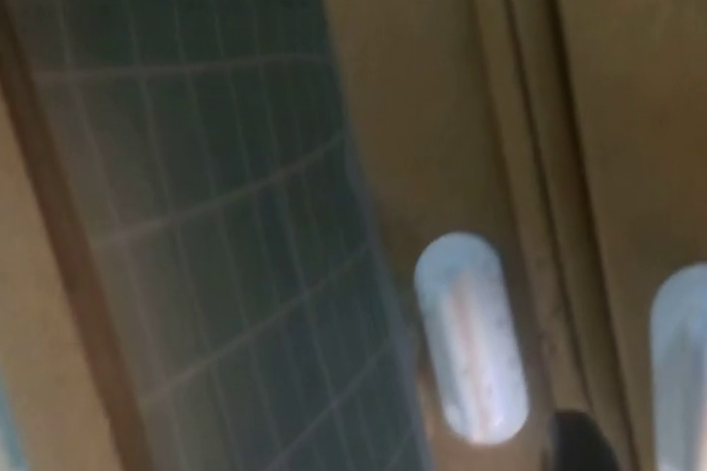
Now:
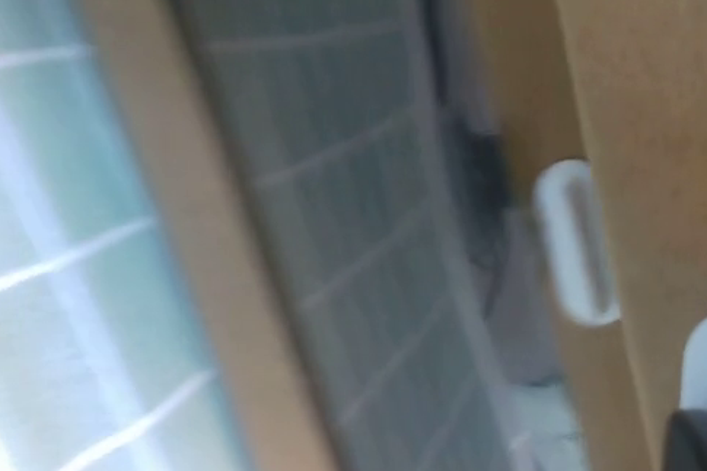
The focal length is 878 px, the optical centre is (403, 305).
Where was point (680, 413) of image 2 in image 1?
on the gripper
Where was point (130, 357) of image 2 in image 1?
out of view
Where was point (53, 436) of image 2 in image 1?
out of view
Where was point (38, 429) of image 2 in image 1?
out of view
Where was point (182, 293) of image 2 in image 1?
out of view
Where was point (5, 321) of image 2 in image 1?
out of view
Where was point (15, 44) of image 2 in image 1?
out of view
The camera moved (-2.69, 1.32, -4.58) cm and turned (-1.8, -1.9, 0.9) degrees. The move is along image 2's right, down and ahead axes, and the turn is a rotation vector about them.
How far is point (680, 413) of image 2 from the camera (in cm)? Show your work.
Match in image 1: it moves with the camera, so can't triangulate
Depth ≈ 11.3 cm
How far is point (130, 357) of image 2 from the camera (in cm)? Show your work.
Match in image 1: out of view, so can't triangulate
Depth ≈ 24.8 cm
